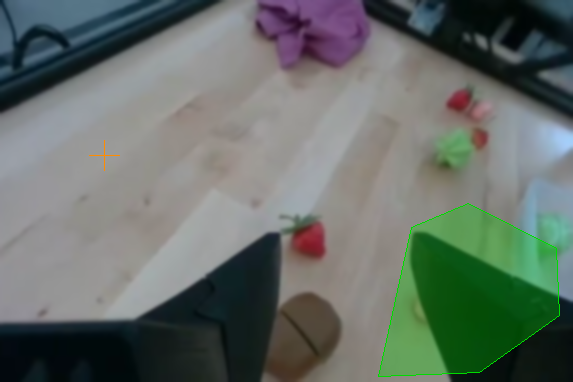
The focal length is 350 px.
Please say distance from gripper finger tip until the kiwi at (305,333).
From the fingertips, the distance to the kiwi at (305,333) comes to 6.1 inches.

